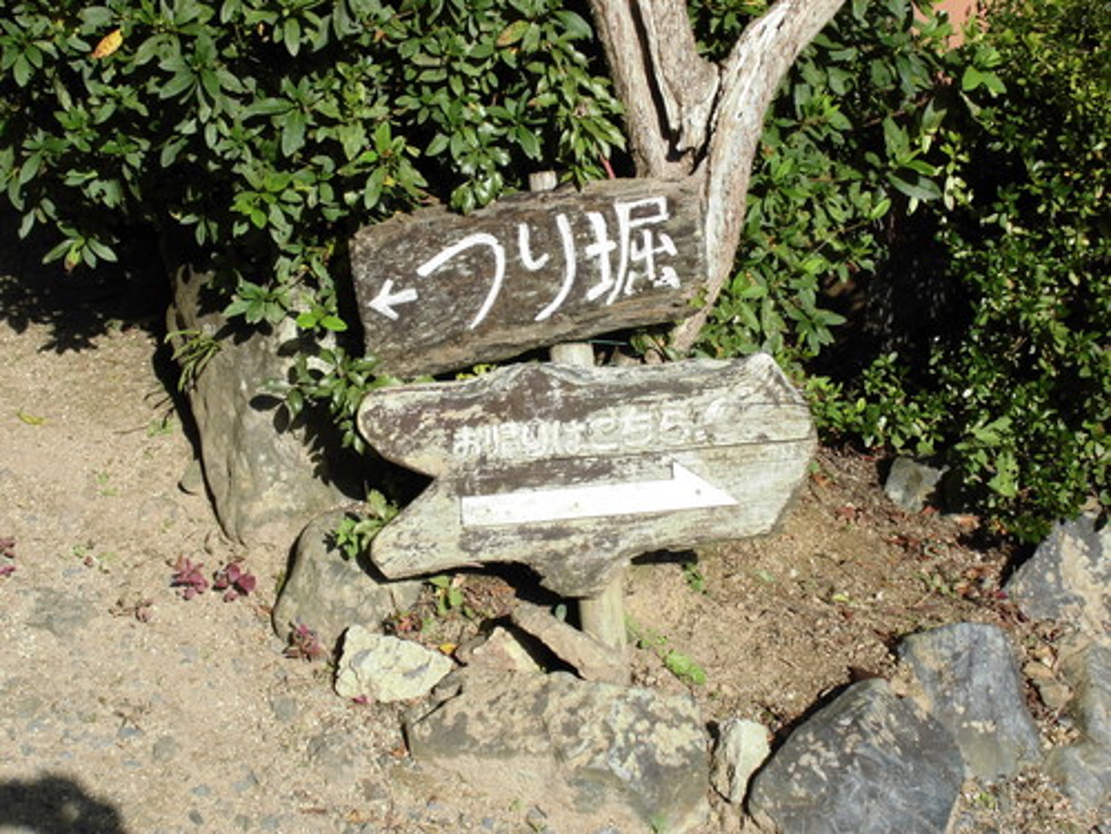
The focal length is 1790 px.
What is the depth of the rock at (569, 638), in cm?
268.6
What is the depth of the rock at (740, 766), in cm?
246.7
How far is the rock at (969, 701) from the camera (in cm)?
254.1
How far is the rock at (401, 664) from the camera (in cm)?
269.9
